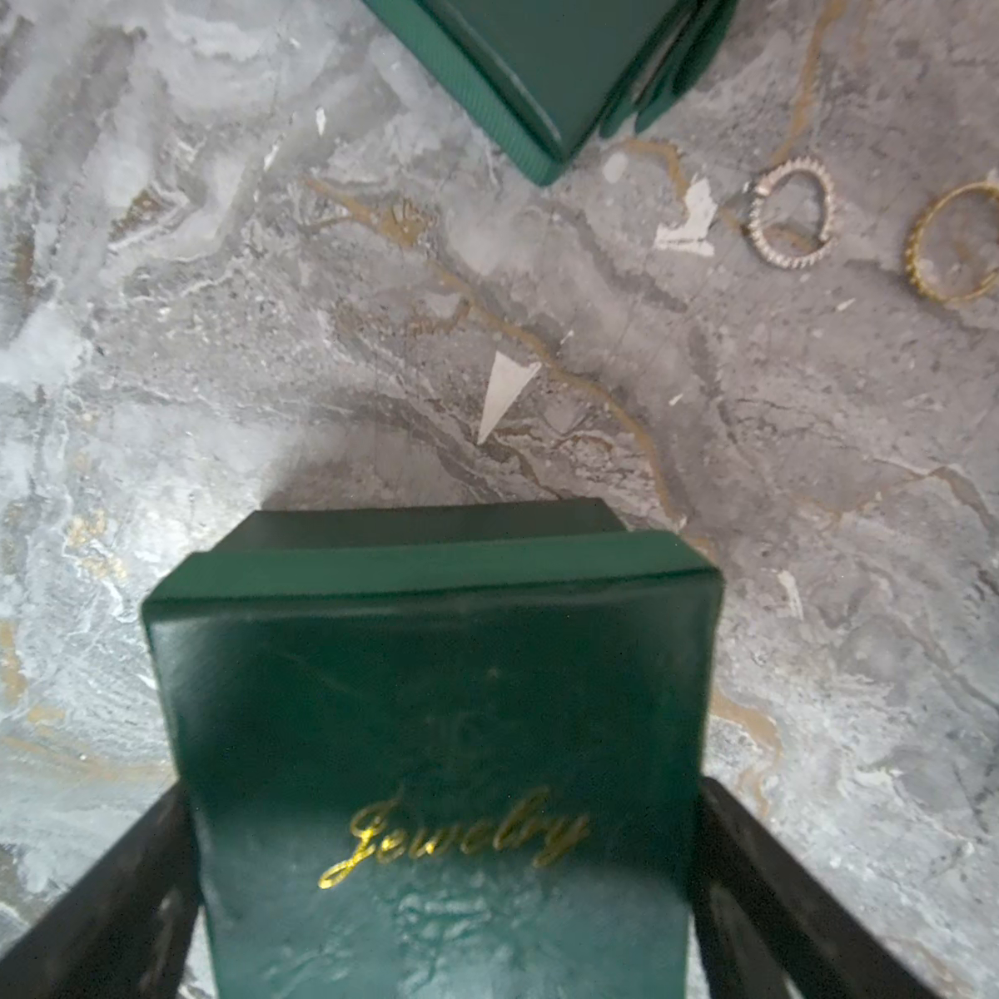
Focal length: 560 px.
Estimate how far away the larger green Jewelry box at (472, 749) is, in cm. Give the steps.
True size: about 7.9 cm
Edges: (172, 749), (701, 749)
Apparent size = 701 - 172 = 529 px
Depth = focal length * true size / apparent size = 560 * 7.9 / 529 = 8.4 cm
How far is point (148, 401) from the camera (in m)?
0.13
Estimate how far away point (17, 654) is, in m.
0.14
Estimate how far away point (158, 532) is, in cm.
13.3
